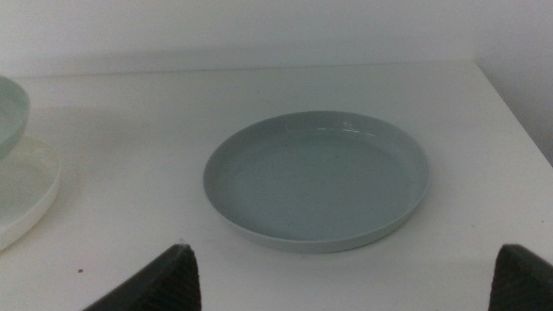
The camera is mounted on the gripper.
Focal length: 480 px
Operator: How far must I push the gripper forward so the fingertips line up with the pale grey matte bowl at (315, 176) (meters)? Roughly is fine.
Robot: 0.28 m
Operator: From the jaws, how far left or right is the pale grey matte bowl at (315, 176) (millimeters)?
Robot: 11 mm to the left
